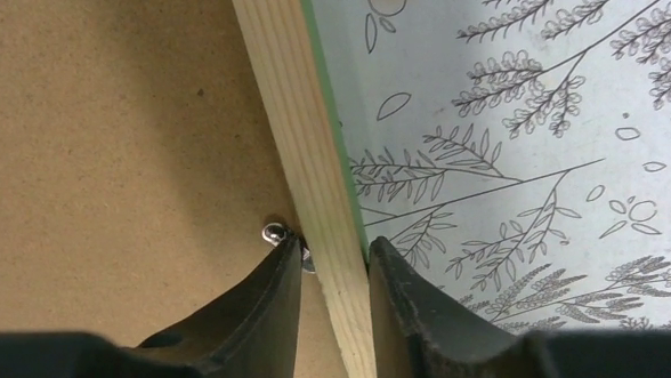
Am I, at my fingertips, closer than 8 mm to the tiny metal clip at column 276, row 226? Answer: No
